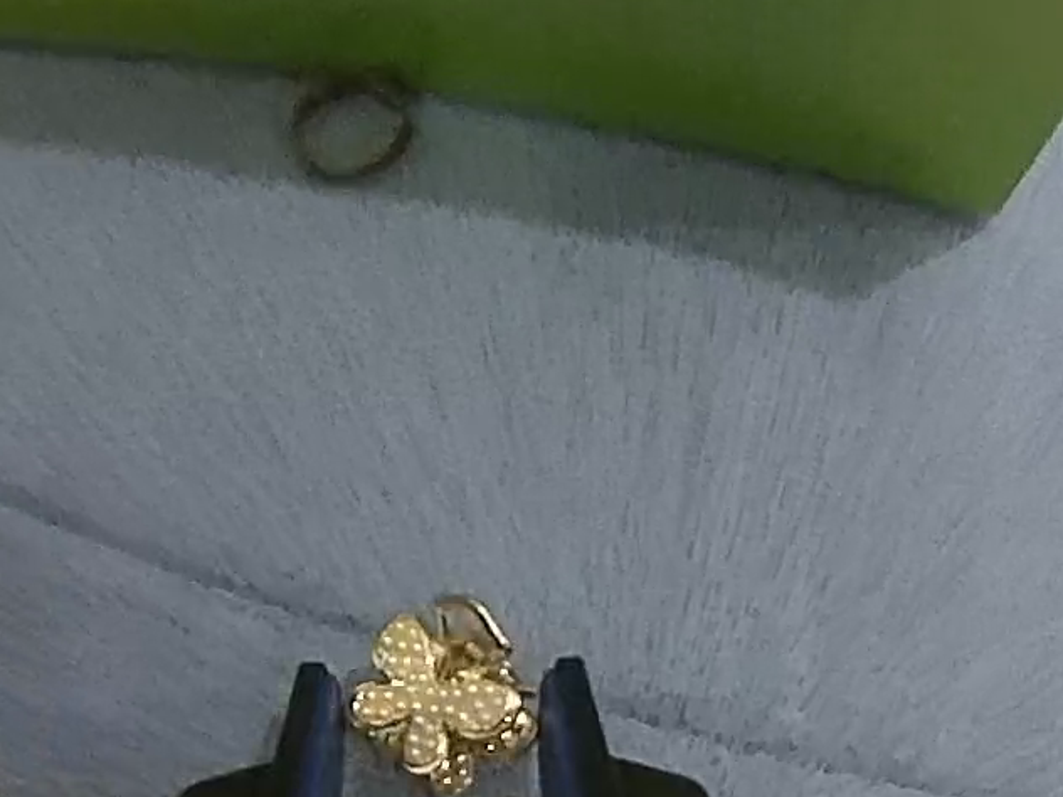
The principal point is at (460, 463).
> With the camera at the origin and axes x right, y up, z forward, what are the coordinates of the pearl-studded flower jewel in meters?
[-0.001, -0.034, 0.119]
